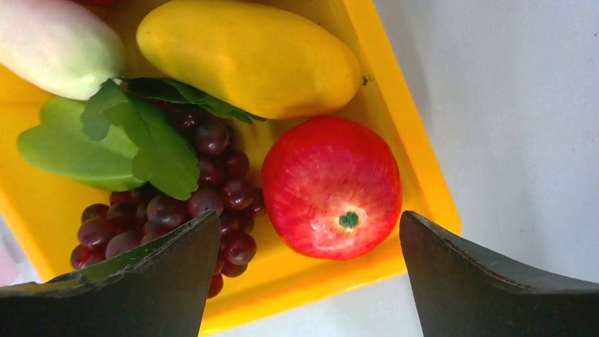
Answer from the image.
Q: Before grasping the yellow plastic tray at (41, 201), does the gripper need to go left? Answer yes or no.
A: yes
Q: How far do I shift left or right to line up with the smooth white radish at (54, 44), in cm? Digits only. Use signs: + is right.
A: -14.1
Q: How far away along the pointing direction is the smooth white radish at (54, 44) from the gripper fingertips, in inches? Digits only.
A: 3.5
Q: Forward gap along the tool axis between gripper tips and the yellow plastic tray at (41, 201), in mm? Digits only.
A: 40
